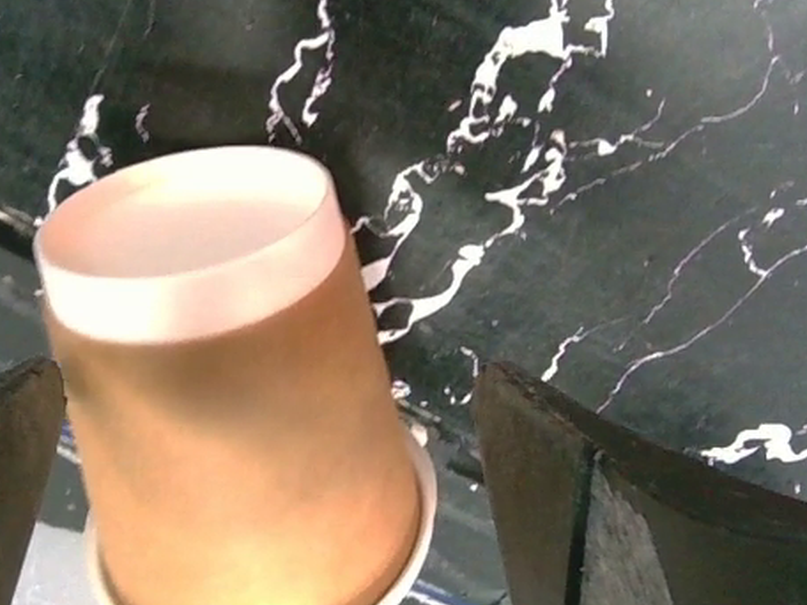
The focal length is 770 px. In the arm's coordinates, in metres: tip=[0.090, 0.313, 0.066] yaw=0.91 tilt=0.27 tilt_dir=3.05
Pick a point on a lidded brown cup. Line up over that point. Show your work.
Lidded brown cup: at (215, 508)
Going straight down, the gripper lands at: (263, 376)
Gap right in the image ≈ -0.007 m
Gap up in the image ≈ -0.019 m
Image right, in the arm's axes = (cos(yaw), sin(yaw)) = (cos(0.91), sin(0.91)) = (0.614, 0.790)
Image up, in the arm's axes = (-sin(yaw), cos(yaw)) = (-0.790, 0.614)
Move = gap right × image right + gap up × image up = -0.007 × (0.614, 0.790) + (-0.019) × (-0.790, 0.614) = (0.011, -0.017) m
Goal = tip + move = (0.090, 0.313) + (0.011, -0.017) = (0.101, 0.296) m
Distance to move = √(0.011² + (-0.017)²) = 0.02025 m
Lined up before moving (within 0.02 m)? 0.02025 ≥ 0.02, so no
